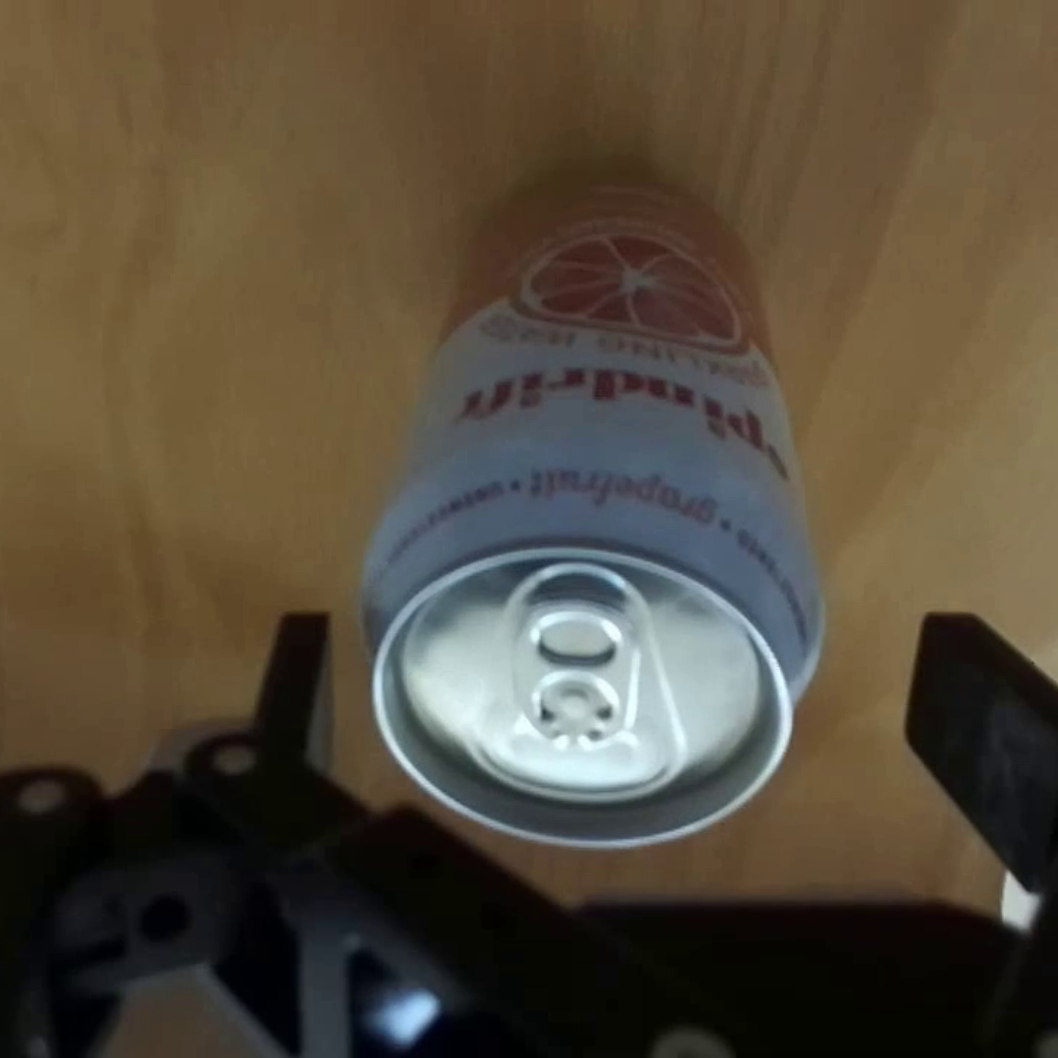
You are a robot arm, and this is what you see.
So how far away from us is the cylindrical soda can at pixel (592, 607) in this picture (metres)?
0.143 m.
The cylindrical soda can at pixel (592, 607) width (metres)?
0.064 m.
